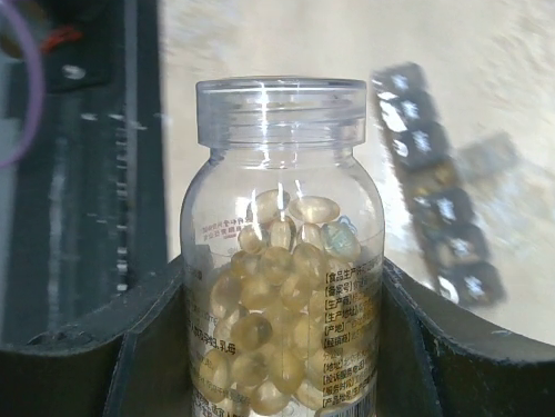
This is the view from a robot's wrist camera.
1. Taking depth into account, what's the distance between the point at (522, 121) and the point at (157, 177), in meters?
roughly 0.313 meters
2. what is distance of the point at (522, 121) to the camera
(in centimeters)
roughly 34.5 centimeters
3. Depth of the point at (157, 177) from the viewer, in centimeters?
roughly 39.6 centimeters
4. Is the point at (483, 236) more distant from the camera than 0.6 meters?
no
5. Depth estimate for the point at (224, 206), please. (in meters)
roughly 0.090 meters
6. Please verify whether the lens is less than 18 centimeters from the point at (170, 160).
no
